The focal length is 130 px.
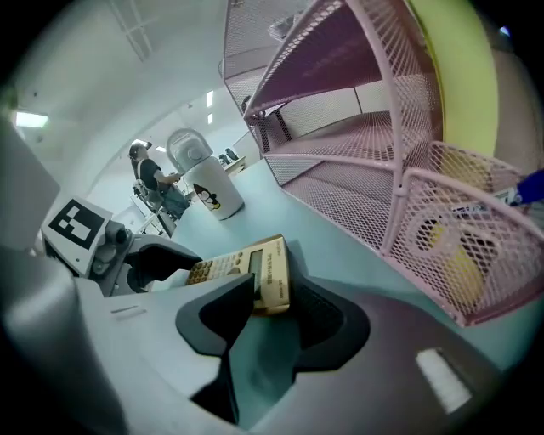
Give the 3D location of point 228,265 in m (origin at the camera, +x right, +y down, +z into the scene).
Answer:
(-0.048, 0.057, 0.128)

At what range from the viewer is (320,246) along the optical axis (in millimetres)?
126

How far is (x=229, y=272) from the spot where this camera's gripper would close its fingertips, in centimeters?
4.1

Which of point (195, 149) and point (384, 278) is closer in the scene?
point (384, 278)

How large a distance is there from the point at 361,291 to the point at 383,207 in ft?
0.319

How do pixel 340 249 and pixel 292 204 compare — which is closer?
pixel 340 249

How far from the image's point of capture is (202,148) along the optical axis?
0.226 metres

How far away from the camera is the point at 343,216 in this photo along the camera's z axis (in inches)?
5.47

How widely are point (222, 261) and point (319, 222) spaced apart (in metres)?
0.124

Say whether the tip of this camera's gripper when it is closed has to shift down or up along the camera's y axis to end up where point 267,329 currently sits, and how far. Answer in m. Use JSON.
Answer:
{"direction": "down", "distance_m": 0.043}

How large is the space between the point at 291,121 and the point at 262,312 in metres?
0.301

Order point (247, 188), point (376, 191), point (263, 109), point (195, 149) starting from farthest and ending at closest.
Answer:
point (247, 188) > point (195, 149) > point (263, 109) > point (376, 191)

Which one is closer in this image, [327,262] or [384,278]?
[384,278]

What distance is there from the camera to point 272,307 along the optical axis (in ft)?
0.291

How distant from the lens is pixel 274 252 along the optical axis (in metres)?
0.121

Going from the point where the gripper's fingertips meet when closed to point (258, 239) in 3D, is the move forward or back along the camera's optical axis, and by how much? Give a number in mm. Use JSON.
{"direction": "forward", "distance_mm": 74}

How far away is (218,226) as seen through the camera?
0.903 ft

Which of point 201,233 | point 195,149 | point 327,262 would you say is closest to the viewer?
point 327,262

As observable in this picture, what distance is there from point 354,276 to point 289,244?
0.257ft

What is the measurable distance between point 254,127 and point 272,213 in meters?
0.161

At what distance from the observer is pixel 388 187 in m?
0.136

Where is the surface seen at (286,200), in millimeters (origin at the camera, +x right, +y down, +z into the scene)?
(24, -22, 228)

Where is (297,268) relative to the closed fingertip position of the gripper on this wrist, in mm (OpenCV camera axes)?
(32, 2, 12)

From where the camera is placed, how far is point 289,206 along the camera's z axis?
0.694ft

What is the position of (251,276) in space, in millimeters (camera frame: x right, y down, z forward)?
(-18, 52, 97)

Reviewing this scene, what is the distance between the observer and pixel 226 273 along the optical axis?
12.3 centimetres

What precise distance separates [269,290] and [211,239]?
19.1 centimetres
